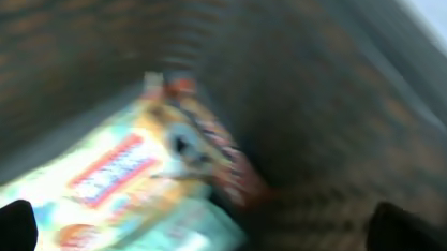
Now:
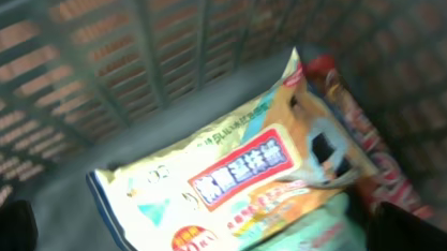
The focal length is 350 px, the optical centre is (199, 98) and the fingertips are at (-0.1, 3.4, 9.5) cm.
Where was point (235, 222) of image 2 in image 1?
[115, 216]
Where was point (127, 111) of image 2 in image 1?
[14, 132]
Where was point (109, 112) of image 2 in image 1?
out of view
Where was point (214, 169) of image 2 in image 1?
[91, 173]
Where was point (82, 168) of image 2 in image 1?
out of view
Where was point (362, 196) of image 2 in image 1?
[220, 184]
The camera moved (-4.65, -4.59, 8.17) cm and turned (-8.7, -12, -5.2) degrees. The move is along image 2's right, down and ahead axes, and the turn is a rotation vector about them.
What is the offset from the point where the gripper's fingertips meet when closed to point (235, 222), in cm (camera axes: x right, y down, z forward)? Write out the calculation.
Match in image 1: (115, 216)
Lens distortion: small
With the camera's turn undone = (115, 216) rotated by (8.7, 12, 5.2) degrees = (184, 152)
Disparity in y = 152 - 222 = -70 px
Pixels from centre = 152 - 98 = 54 px
Depth = (focal length * move down - pixels from centre * move ahead) / disparity = (350 * (-4.59) - 54 * 8.17) / (-70) = (-1606.5 - 441.18) / (-70) = -2047.68 / (-70) = 29.3 cm
Right of the camera = (x - centre x) * depth / focal length = (235 - 199) * 29.3 / 350 = 3.0 cm
Down from the camera = (y - centre y) * depth / focal length = (222 - 98) * 29.3 / 350 = 10.4 cm
From the fingertips = (right, down, depth) - fingertips = (3.0, 10.4, 29.3) - (-0.1, 3.4, 9.5) = (3.1, 7.0, 19.8) cm
Is that point where the fingertips would close? no
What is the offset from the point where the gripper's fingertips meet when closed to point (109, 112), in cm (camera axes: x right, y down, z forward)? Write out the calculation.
Match in image 1: out of view, so can't triangulate
Estimated depth: about 25.8 cm
Right of the camera = (x - centre x) * depth / focal length = (109 - 199) * 25.8 / 350 = -6.6 cm
Down from the camera = (y - centre y) * depth / focal length = (112 - 98) * 25.8 / 350 = 1.0 cm
From the fingertips = (right, down, depth) - fingertips = (-6.6, 1.0, 25.8) - (-0.1, 3.4, 9.5) = (-6.5, -2.4, 16.3) cm
Is that point where the fingertips would close? no
